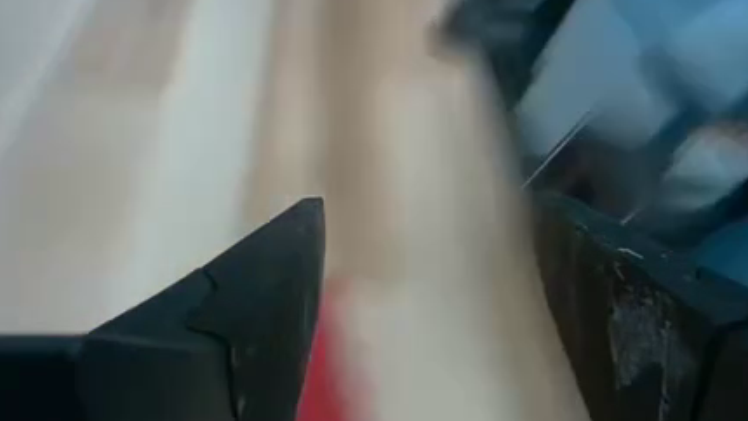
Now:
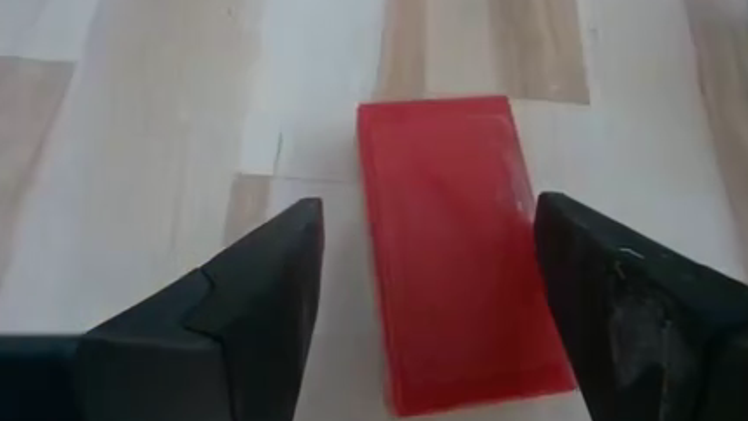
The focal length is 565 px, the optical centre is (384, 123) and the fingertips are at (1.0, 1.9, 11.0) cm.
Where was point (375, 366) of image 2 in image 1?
out of view
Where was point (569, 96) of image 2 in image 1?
[389, 275]
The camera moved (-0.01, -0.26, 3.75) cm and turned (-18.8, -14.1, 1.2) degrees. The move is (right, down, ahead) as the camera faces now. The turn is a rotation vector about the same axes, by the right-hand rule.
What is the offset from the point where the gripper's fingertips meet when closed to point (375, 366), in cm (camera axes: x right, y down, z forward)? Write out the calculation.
Same point in image 1: out of view, so can't triangulate
Depth ~ 11.5 cm
Right of the camera = (x - centre x) * depth / focal length = (375 - 384) * 11.5 / 565 = -0.2 cm
Down from the camera = (y - centre y) * depth / focal length = (366 - 123) * 11.5 / 565 = 4.9 cm
From the fingertips = (right, down, depth) - fingertips = (-0.2, 4.9, 11.5) - (1.0, 1.9, 11.0) = (-1.2, 3.0, 0.5) cm
Is that point where the fingertips would close? no
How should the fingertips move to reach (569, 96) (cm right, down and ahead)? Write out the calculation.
Same point in image 1: (389, 275)
Lens distortion: small
With the camera's turn undone = (389, 275) rotated by (18.8, 14.1, -1.2) degrees = (531, 85)
Disparity in x = 531 - 569 = -38 px
Pixels from centre = 531 - 384 = 147 px
Depth = (focal length * move right - pixels from centre * move ahead) / disparity = (565 * (-0.01) - 147 * 3.75) / (-38) = (-5.65 - 551.25) / (-38) = -556.9 / (-38) = 14.7 cm
Right of the camera = (x - centre x) * depth / focal length = (569 - 384) * 14.7 / 565 = 4.8 cm
Down from the camera = (y - centre y) * depth / focal length = (96 - 123) * 14.7 / 565 = -0.7 cm
From the fingertips = (right, down, depth) - fingertips = (4.8, -0.7, 14.7) - (1.0, 1.9, 11.0) = (3.8, -2.6, 3.7) cm
Is that point where the fingertips would close? no
